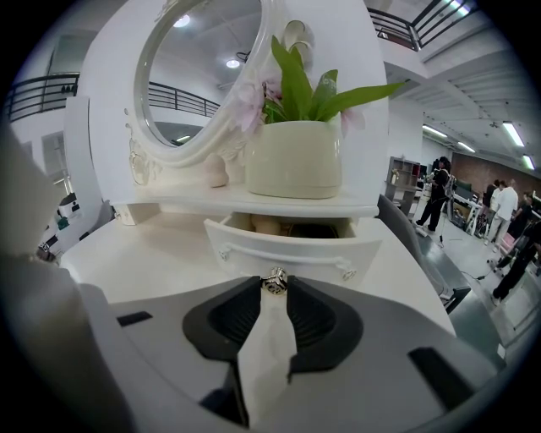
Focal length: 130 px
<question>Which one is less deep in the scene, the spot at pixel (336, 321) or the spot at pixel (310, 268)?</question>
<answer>spot at pixel (336, 321)</answer>
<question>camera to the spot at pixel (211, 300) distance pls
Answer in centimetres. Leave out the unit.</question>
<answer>6.5</answer>
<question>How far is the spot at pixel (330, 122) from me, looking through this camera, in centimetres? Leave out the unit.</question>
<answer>10.9</answer>
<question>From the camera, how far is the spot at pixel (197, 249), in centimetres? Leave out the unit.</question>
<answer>20.6</answer>
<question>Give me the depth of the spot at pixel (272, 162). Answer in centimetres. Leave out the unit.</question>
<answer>12.7</answer>
